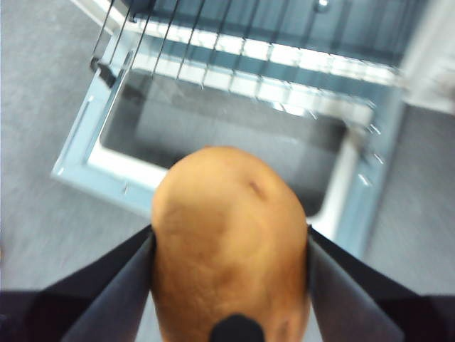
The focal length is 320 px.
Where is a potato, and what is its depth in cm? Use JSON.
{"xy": [231, 246], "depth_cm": 9.9}
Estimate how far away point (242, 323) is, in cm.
8.5
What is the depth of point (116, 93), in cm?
32.9
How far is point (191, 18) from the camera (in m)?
0.292
